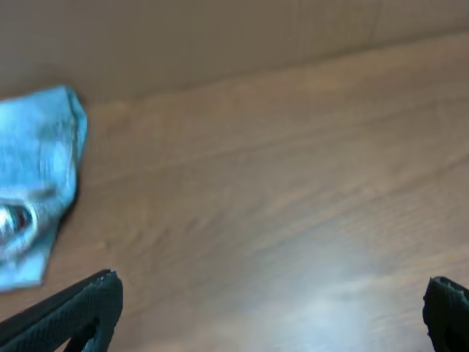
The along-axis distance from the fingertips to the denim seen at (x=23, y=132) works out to 292 millimeters.
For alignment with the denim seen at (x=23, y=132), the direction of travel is left.
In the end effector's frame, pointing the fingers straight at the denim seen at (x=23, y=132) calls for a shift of 304 millimeters left and 46 millimeters down.
